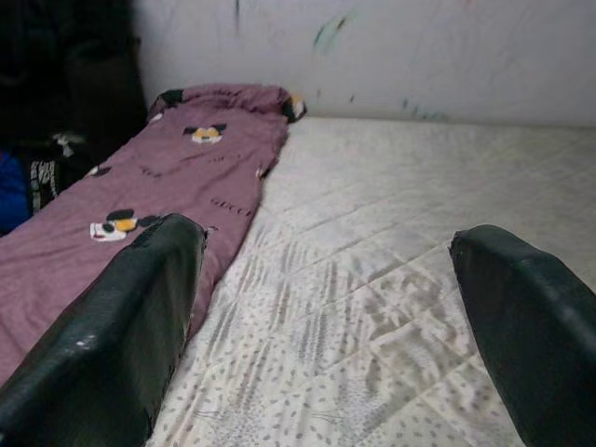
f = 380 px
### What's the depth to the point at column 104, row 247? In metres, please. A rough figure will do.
~0.73 metres.

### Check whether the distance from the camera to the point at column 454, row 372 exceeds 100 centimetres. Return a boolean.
False

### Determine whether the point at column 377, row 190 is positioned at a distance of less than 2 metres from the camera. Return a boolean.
True

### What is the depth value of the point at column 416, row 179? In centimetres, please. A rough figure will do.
~98 centimetres.

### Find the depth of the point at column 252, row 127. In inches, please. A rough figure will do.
~48 inches.

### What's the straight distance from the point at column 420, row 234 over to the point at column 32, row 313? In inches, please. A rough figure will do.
~28 inches.

